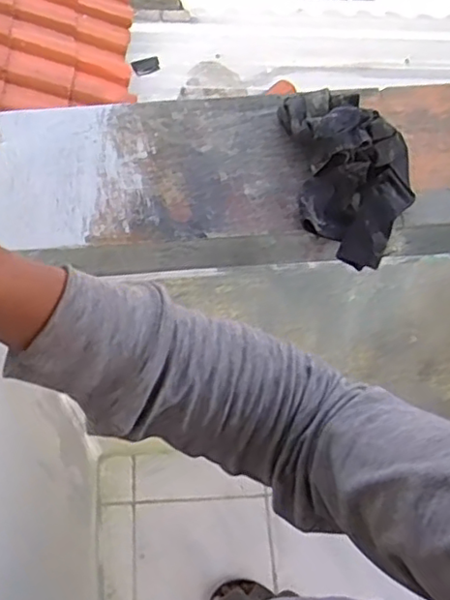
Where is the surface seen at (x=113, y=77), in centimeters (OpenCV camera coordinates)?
(-47.9, -95.8, 267.1)

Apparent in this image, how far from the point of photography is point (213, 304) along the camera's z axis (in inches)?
36.20

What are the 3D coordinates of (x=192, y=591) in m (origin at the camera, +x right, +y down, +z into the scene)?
(-0.071, 0.618, 1.398)

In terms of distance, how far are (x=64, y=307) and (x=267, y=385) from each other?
0.122 meters

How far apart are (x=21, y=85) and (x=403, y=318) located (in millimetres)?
1915

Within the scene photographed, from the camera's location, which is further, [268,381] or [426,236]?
[426,236]

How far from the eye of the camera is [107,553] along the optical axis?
1396 mm

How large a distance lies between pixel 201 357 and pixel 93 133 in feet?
1.719

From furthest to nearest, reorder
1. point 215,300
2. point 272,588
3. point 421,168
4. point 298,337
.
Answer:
point 272,588, point 298,337, point 215,300, point 421,168

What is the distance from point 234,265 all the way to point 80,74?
81.74 inches

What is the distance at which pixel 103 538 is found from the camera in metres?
1.404

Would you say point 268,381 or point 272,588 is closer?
point 268,381

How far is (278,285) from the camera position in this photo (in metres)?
0.932

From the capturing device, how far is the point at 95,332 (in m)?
0.308

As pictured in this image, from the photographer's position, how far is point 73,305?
30.0 cm

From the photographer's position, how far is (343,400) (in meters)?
0.359

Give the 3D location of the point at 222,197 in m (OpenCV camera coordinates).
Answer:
(-0.004, -0.120, 0.739)

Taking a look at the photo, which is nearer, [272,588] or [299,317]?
[299,317]

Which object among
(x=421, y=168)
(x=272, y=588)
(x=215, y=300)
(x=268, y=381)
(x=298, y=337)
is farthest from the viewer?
(x=272, y=588)

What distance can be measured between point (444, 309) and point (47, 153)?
26.40 inches

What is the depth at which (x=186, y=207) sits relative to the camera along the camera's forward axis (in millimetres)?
733

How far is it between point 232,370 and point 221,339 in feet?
0.060

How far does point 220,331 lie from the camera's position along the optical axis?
1.165 ft
